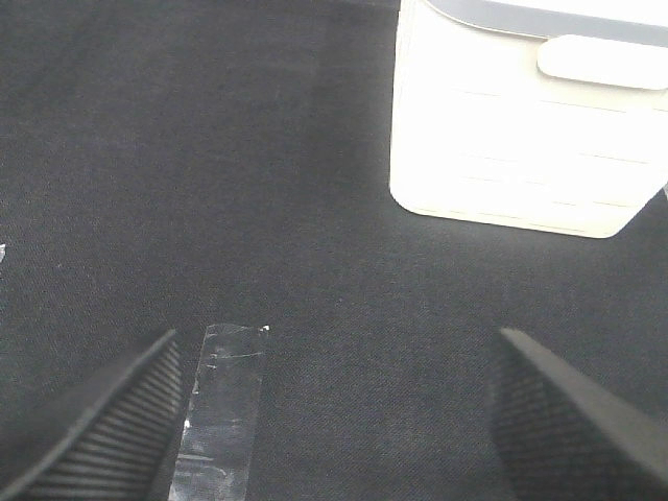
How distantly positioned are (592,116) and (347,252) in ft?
0.682

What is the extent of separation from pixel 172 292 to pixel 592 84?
0.324 meters

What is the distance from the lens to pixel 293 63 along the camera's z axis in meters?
0.603

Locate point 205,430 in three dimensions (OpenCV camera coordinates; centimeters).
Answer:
(-8.4, 12.9, 34.3)

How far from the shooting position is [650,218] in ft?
1.645

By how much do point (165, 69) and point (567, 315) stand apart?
18.44 inches

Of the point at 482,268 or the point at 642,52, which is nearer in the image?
the point at 642,52

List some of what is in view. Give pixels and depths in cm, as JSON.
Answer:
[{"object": "white bin", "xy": [511, 137], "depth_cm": 37.1}]

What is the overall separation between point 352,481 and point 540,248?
0.852ft

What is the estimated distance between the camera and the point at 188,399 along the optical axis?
354 mm

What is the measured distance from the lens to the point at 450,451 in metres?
0.349

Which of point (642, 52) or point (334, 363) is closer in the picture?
point (642, 52)

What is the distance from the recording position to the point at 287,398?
36.0 cm

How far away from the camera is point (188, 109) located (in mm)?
536

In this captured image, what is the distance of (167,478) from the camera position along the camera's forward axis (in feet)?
1.059

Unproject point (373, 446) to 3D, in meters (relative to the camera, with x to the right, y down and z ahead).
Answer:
(0.026, 0.141, 0.347)

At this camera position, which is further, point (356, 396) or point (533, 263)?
point (533, 263)

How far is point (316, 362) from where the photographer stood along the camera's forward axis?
14.91 inches
